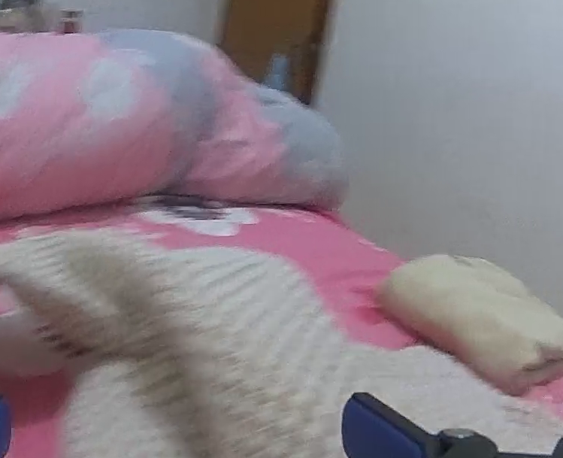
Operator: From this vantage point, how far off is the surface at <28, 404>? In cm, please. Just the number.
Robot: 36.3
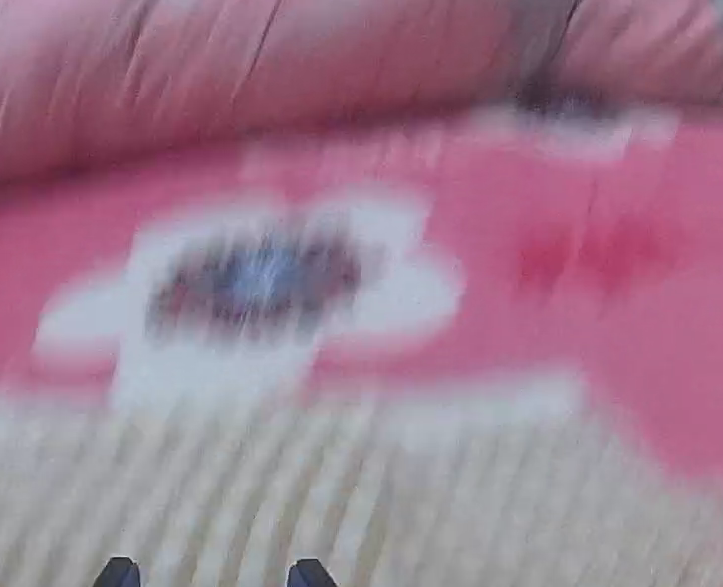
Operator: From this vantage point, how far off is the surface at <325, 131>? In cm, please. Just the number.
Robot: 69.9
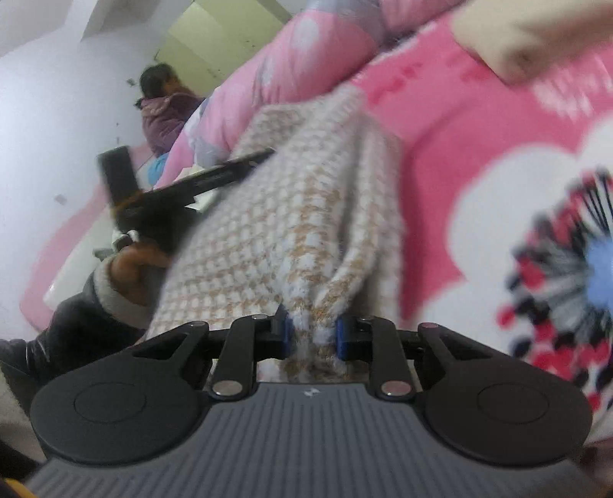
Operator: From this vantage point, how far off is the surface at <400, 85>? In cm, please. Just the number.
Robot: 42.7
